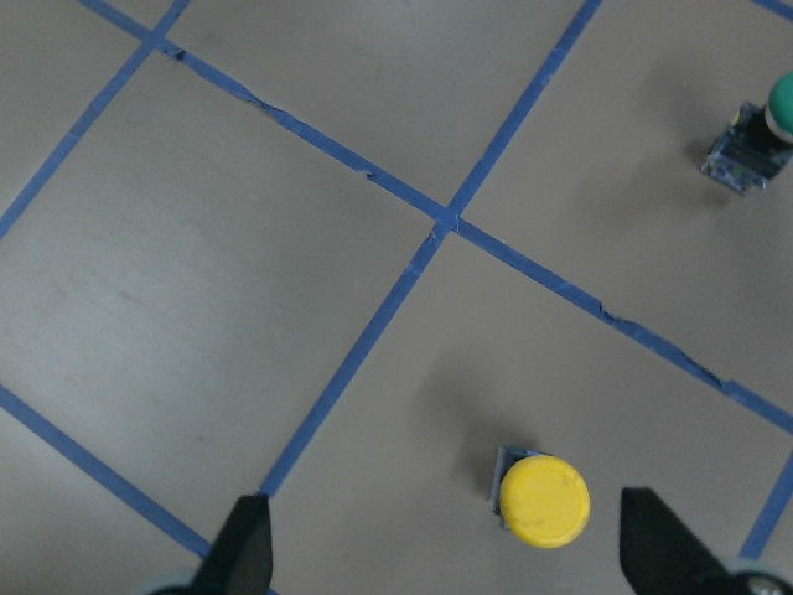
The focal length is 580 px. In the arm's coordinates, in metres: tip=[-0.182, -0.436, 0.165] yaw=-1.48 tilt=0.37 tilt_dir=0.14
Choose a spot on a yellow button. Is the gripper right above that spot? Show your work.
Yellow button: pixel (543, 492)
Going straight down, the gripper lands at: (431, 479)
Gap right in the picture ≈ 0.048 m
Gap up in the picture ≈ -0.003 m
Picture right, in the arm's axes = (cos(yaw), sin(yaw)) = (cos(-1.48), sin(-1.48)) = (0.091, -0.996)
Picture up, in the arm's axes = (-sin(yaw), cos(yaw)) = (0.996, 0.091)
Move = gap right × picture right + gap up × picture up = 0.048 × (0.091, -0.996) + (-0.003) × (0.996, 0.091) = (0.001, -0.048) m
New position = tip + move = (-0.182, -0.436) + (0.001, -0.048) = (-0.181, -0.484) m
Length of the move = √(0.001² + (-0.048)²) = 0.048 m
Lined up (within 0.02 m)? 0.048 ≥ 0.02, so no
